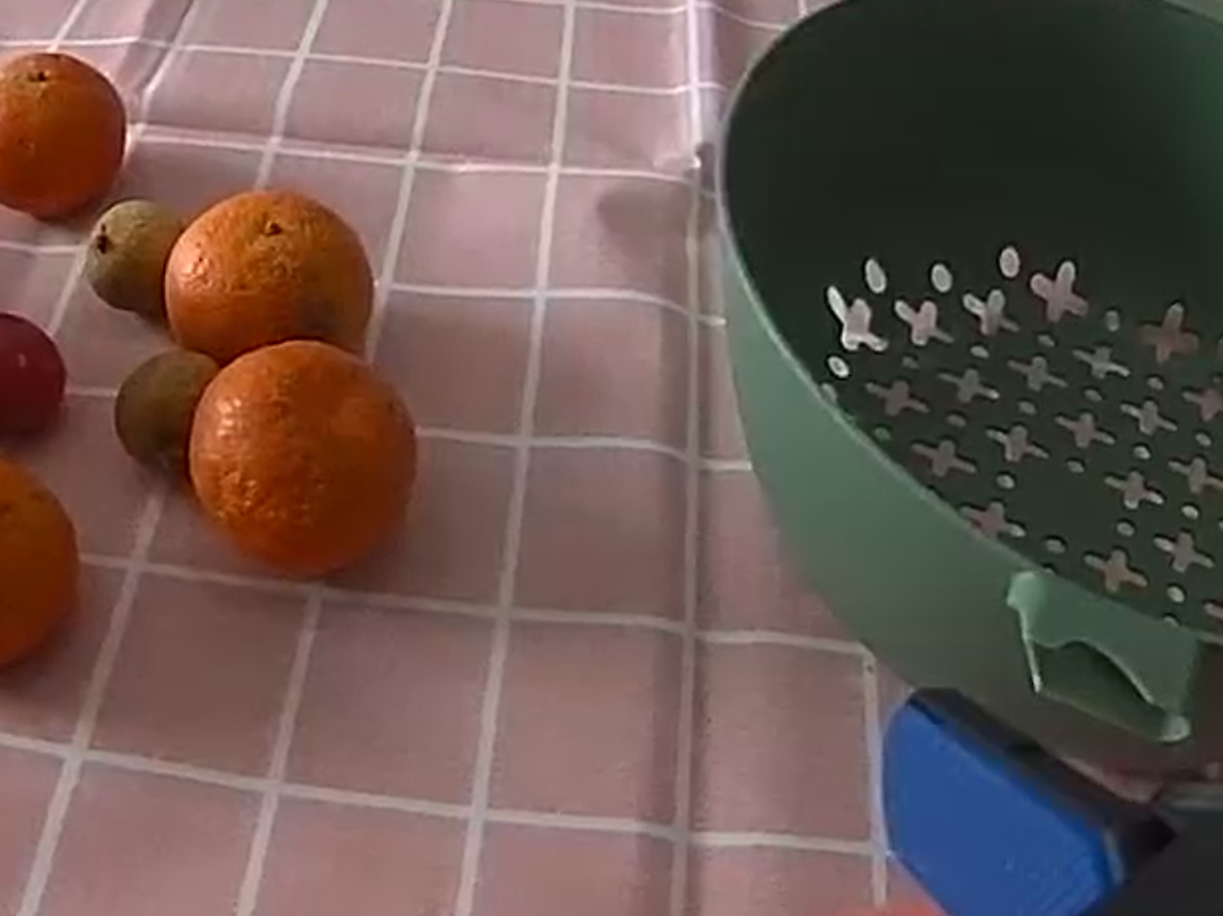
After trading the spots of the orange at (303, 447) and the red cherry tomato at (4, 375), which way would the red cherry tomato at (4, 375) have moved in the picture, right or left?
A) right B) left
A
With the camera held level facing south, which way from centre lies the green colander bowl at (1154, 393), east or west?
A) west B) east
A
In the horizontal range covered by the red cherry tomato at (4, 375) and the orange at (303, 447), is the orange at (303, 447) at the right or left end?
A) left B) right
B
